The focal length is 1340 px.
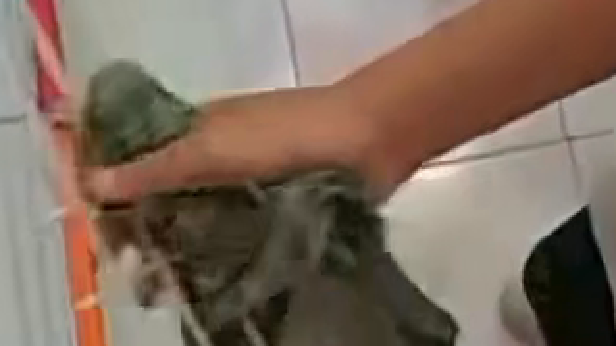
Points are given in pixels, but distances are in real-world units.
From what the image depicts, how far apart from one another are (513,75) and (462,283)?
1.20 m

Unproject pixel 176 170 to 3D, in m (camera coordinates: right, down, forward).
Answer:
(-0.055, -0.001, 0.574)

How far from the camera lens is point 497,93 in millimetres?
577

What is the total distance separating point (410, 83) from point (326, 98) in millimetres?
37

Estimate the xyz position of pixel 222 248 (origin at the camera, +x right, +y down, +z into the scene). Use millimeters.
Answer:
(-36, 32, 569)

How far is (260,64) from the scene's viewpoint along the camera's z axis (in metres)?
1.58

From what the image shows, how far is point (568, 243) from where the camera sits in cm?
104.9

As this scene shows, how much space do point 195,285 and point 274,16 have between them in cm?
104.3

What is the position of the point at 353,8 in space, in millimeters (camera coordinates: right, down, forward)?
(54, -195, 1593)

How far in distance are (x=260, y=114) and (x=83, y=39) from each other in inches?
38.17

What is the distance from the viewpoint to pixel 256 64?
157.9 cm

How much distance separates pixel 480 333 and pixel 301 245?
1.24 metres

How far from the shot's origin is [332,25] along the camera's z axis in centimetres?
158.7

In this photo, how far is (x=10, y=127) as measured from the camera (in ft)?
3.76

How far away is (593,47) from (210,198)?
175 millimetres

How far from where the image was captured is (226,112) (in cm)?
58.6

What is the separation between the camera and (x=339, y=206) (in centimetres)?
57.2

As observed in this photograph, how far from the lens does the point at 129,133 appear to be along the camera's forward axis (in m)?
0.58
